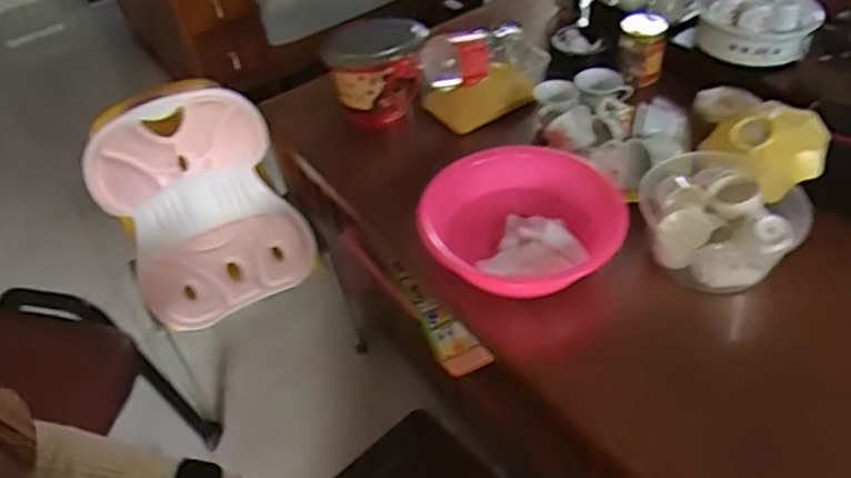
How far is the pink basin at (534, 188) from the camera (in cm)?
110.0
